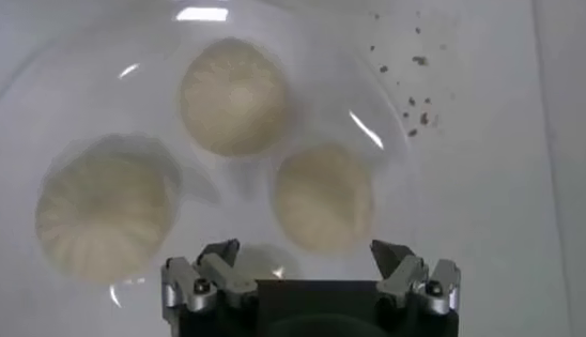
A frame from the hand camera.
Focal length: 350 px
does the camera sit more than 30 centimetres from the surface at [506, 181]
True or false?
True.

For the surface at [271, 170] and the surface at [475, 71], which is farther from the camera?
surface at [475, 71]

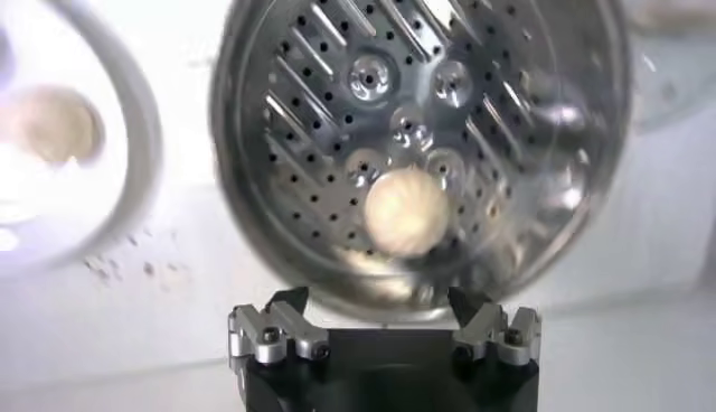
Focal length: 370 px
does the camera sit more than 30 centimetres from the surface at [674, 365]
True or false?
True.

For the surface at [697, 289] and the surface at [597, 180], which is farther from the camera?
surface at [697, 289]

